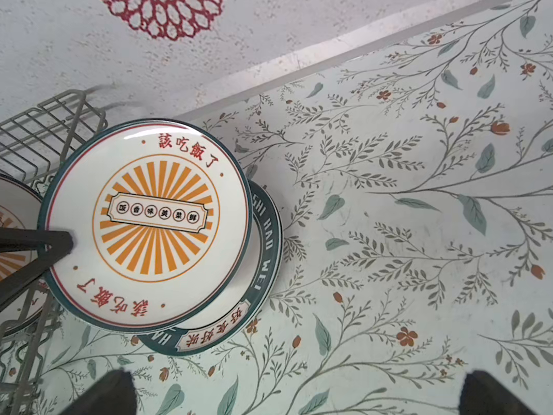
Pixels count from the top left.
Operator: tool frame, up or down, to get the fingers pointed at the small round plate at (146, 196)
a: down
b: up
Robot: a
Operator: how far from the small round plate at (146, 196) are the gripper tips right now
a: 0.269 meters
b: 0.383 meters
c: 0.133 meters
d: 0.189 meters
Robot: a
